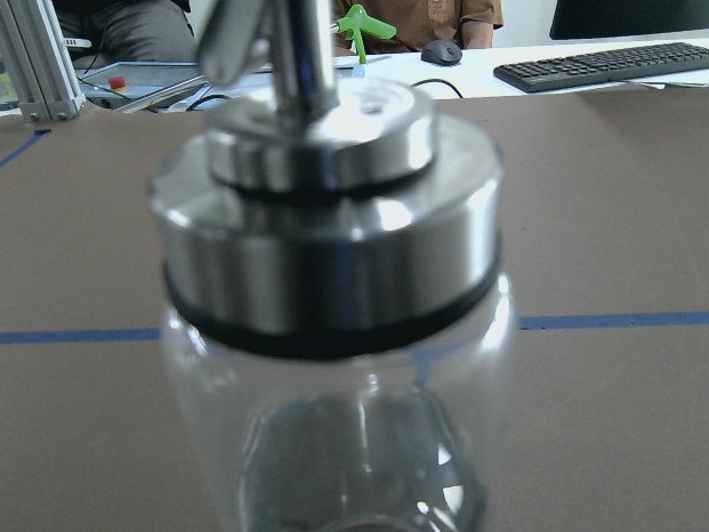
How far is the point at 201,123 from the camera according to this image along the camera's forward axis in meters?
0.594

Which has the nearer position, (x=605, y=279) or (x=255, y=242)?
(x=255, y=242)

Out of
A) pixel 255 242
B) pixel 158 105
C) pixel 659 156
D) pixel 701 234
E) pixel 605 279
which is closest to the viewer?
pixel 255 242

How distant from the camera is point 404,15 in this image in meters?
1.446

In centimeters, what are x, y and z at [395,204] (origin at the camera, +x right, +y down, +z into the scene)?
(1.0, -1.5, 13.2)

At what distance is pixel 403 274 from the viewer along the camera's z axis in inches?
5.37

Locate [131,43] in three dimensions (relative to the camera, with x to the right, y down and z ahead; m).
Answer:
(-0.573, -0.572, 1.356)

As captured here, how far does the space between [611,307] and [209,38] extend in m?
0.272

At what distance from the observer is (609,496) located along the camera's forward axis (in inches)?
8.13

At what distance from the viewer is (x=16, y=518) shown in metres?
0.210

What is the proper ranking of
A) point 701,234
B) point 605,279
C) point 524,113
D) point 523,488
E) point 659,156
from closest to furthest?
point 523,488 → point 605,279 → point 701,234 → point 659,156 → point 524,113

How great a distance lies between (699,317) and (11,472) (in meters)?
0.349

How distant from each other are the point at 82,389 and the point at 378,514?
0.163m

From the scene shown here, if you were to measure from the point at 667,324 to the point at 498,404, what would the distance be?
0.376 feet

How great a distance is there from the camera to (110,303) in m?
0.327

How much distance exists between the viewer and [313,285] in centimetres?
12.1

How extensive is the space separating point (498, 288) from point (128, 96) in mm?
864

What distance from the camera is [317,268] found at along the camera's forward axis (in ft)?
0.386

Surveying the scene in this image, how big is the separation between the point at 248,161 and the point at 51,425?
206mm

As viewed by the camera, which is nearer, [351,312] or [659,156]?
[351,312]

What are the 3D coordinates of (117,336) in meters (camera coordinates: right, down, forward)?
(-0.135, 0.040, 0.300)

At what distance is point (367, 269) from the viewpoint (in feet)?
0.410
